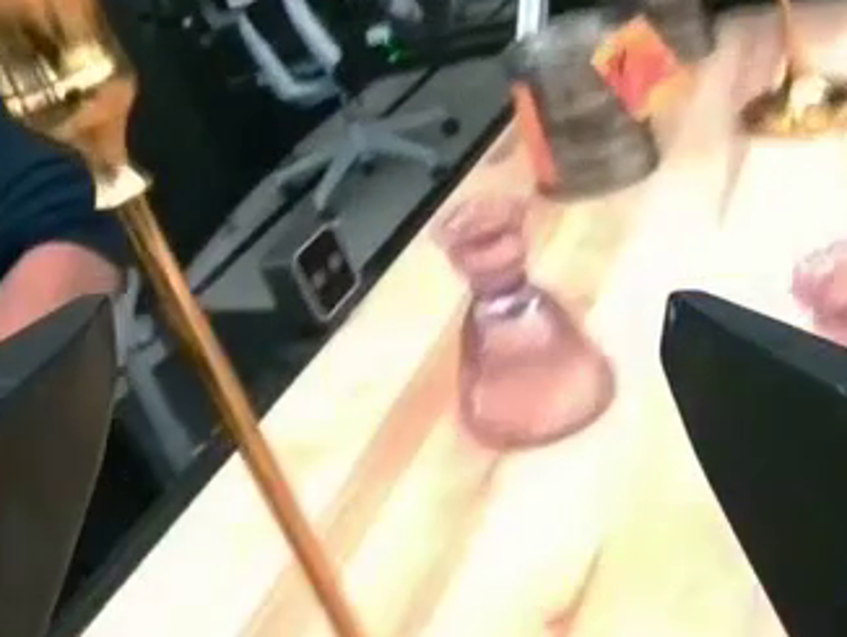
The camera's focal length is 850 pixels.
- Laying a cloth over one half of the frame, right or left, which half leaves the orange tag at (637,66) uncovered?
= left
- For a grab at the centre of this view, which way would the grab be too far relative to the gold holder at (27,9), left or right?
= right
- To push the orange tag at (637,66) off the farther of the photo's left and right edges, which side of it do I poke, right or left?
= right
